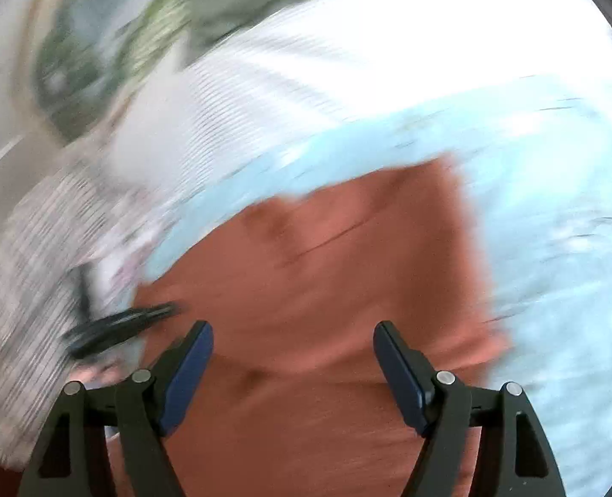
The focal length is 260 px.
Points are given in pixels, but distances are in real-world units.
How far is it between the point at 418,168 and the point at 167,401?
0.901 ft

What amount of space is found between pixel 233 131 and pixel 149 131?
26.1 cm

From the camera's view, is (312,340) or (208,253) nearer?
(312,340)

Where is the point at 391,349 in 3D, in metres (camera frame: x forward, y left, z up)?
(0.092, -0.033, -0.039)

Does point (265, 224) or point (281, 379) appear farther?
point (265, 224)

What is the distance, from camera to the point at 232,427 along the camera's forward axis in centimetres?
20.1

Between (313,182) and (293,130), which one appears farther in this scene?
(293,130)

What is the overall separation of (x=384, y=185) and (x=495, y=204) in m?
0.126

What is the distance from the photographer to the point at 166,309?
11.87 inches

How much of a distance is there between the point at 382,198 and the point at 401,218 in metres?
0.044

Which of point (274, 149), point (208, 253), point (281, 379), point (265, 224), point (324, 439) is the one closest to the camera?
point (324, 439)

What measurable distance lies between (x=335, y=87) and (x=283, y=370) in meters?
0.430

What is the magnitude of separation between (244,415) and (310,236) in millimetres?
207

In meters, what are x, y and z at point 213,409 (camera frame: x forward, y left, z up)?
(0.229, 0.096, -0.172)

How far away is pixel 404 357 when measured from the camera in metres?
0.084

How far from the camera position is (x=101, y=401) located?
5.6 centimetres

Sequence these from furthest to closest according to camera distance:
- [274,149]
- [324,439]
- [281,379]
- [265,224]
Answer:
[274,149], [265,224], [281,379], [324,439]

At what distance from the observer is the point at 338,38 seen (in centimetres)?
32.4

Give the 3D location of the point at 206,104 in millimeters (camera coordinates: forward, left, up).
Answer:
(461, 204, 304)

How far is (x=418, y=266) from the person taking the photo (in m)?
0.197

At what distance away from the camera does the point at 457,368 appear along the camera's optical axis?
126 millimetres

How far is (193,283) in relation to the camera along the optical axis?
41.3cm

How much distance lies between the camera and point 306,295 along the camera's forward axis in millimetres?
266
